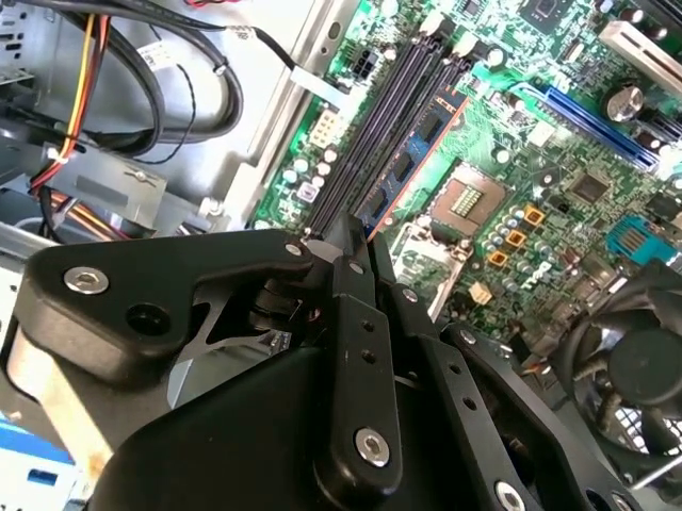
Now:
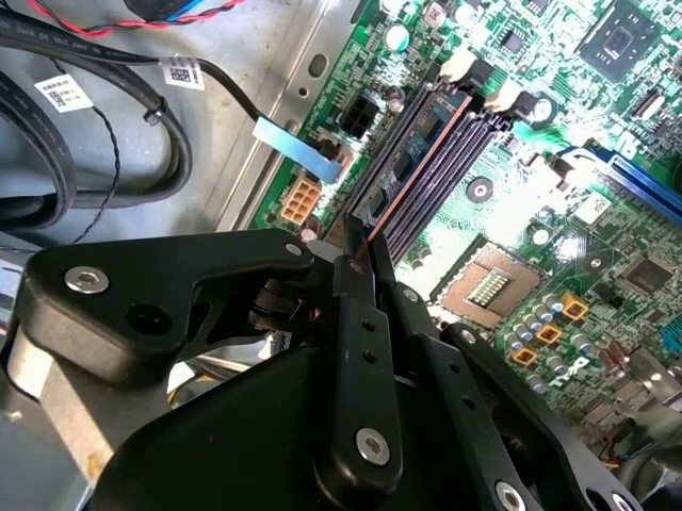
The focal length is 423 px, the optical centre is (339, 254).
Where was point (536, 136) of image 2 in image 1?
[494, 77]
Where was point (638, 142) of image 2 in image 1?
[570, 80]
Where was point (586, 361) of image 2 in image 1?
[549, 265]
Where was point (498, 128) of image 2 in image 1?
[463, 69]
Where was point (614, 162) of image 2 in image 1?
[550, 93]
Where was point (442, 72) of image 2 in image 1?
[421, 29]
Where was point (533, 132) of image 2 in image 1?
[491, 74]
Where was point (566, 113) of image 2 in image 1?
[514, 59]
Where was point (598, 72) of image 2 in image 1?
[534, 28]
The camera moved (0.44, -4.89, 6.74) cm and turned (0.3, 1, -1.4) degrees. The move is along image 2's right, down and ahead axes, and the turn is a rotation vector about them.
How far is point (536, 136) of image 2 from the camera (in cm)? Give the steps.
Same point in image 1: (494, 77)
Lens distortion: small
Without the rotation = (494, 77) rotated by (-0.3, -1, 1.4) degrees = (490, 84)
Shift in y = 84 - 136 = -52 px
Pixels from centre = 84 - 254 = -170 px
Depth = (focal length · move down - pixels from centre · move ahead) / shift = (423 · (-4.89) - (-170) · 6.74) / (-52) = (-2068.47 - (-1145.8)) / (-52) = -922.67 / (-52) = 17.7 cm
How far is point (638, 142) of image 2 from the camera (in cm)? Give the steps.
Same point in image 1: (570, 80)
Lens distortion: small
Without the rotation = (570, 80) rotated by (-0.3, -1, 1.4) degrees = (564, 90)
Shift in x = 564 - 638 = -74 px
Pixels from centre = 564 - 339 = 225 px
Depth = (focal length · move right - pixels from centre · move ahead) / shift = (423 · 0.44 - 225 · 6.74) / (-74) = (186.12 - 1516.5) / (-74) = -1330.38 / (-74) = 18.0 cm
